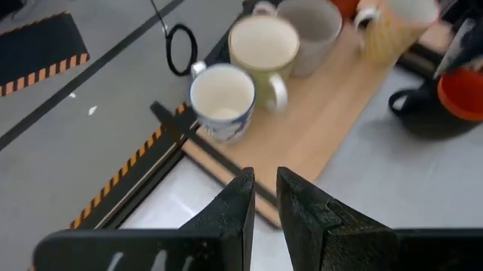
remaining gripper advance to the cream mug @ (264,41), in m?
0.250 m
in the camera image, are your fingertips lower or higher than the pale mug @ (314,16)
Lower
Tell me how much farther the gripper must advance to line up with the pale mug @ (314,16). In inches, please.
13.2 in
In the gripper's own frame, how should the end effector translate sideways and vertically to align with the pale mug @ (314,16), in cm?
Right: 10.2 cm, up: 10.6 cm
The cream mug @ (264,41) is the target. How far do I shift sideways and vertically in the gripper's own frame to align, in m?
Right: 0.017 m, up: 0.065 m
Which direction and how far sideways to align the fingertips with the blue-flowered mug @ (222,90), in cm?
Left: 3.8 cm
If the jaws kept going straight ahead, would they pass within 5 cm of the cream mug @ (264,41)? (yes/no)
No
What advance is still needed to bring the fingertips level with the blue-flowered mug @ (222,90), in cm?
21.2 cm
